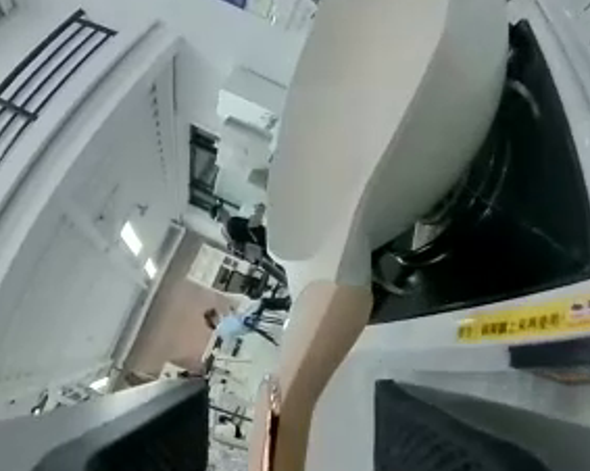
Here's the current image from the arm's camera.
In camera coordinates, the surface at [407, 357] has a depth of 20.2 cm.
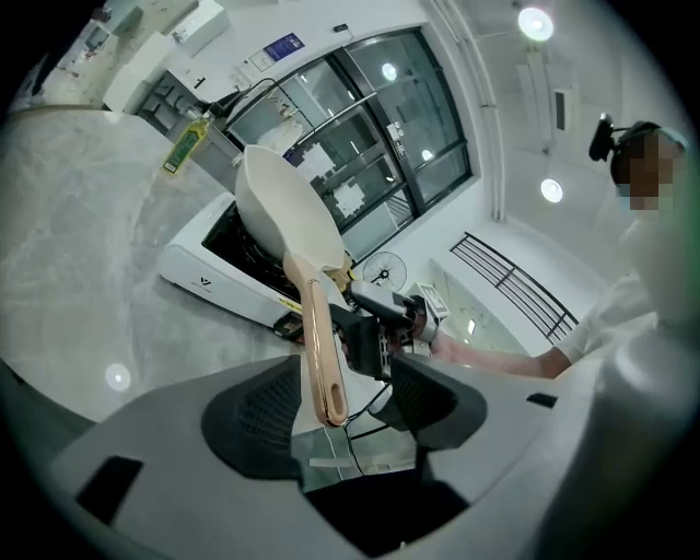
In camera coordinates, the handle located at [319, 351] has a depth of 13.2 cm.
